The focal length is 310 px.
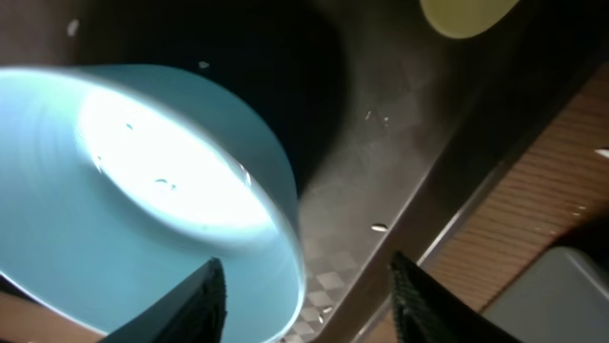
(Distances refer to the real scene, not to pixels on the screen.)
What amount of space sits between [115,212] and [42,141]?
0.04 meters

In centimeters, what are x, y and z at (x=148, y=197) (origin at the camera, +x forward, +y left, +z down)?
(14.6, 7.2, 1.3)

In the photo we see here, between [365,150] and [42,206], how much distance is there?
0.13 meters

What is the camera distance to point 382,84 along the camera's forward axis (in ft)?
0.34

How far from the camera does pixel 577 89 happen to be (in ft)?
0.31

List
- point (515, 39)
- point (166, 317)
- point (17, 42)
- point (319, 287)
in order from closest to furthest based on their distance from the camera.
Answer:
point (166, 317) → point (515, 39) → point (17, 42) → point (319, 287)

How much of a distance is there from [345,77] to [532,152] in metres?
0.07

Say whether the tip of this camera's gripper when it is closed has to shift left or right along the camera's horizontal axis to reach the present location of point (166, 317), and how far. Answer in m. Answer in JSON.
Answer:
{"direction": "left", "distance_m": 0.027}

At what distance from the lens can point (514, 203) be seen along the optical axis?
0.396 feet

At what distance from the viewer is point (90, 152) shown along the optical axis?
133 mm

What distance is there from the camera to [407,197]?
0.13 metres

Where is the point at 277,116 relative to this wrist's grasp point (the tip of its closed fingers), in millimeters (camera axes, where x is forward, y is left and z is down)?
(21, 9, -55)

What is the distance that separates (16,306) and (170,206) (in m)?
0.20

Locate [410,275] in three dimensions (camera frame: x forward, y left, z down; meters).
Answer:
(0.080, -0.028, 0.028)

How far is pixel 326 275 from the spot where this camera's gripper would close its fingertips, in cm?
7.1

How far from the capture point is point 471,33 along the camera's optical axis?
0.09 metres

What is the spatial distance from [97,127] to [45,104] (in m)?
0.02

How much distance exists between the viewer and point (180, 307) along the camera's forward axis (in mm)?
65

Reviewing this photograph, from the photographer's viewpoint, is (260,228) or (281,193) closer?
(281,193)

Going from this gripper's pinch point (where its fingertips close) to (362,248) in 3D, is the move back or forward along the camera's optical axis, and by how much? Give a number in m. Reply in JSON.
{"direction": "forward", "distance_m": 0.052}

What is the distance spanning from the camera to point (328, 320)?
0.18 m

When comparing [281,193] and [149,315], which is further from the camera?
[281,193]

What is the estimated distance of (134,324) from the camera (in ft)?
0.19

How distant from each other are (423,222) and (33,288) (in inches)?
6.24

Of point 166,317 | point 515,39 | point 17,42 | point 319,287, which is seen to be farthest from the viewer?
point 319,287

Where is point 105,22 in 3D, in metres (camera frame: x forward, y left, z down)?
(0.107, 0.069, -0.051)

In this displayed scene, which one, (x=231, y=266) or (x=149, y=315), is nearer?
(x=149, y=315)
